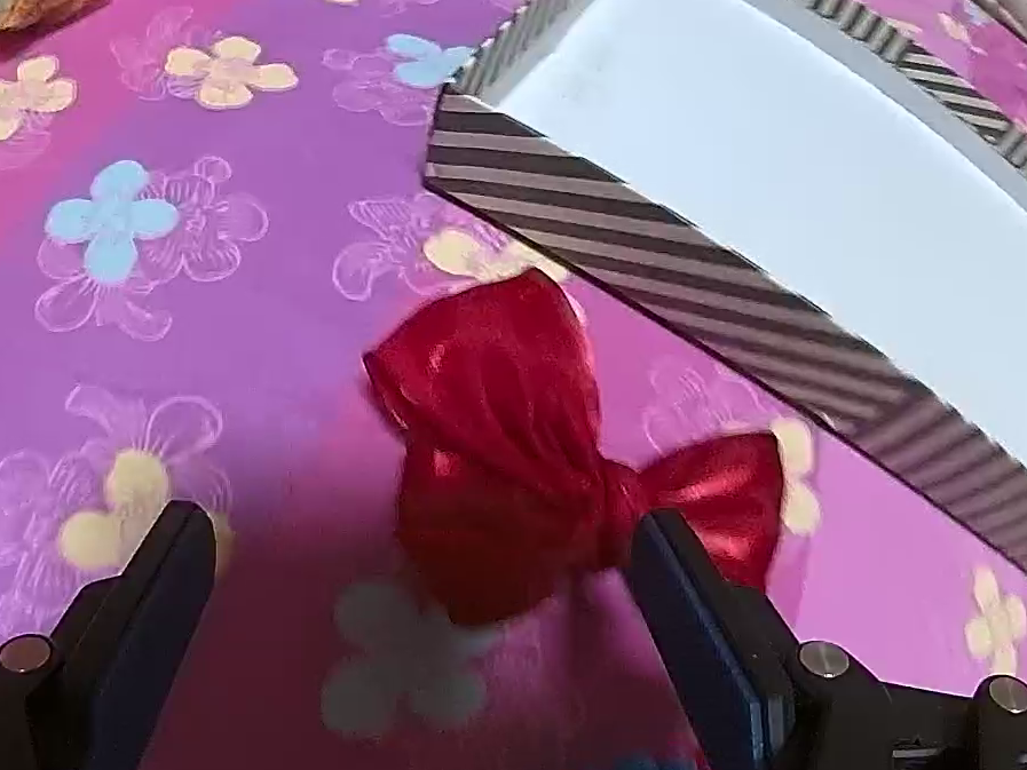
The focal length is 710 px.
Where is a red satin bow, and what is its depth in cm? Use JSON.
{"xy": [515, 503], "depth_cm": 13.6}
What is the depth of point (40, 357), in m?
0.156
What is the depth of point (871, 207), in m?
0.237
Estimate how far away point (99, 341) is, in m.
0.161
